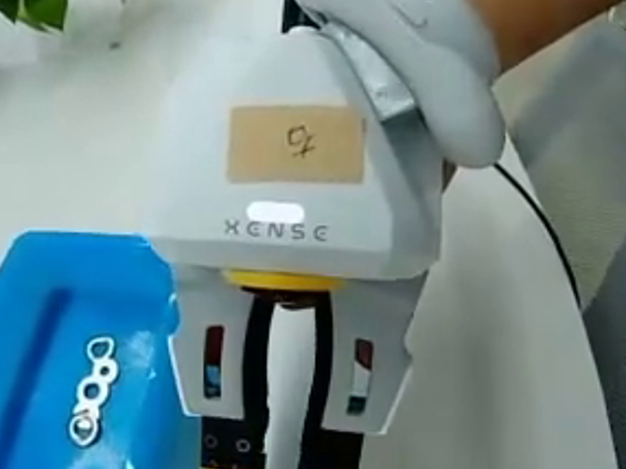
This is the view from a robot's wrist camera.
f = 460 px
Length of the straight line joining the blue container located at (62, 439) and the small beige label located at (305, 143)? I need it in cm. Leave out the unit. 22.4
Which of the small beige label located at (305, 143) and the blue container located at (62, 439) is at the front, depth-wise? small beige label
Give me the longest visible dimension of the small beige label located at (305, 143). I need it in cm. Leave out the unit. 2.5
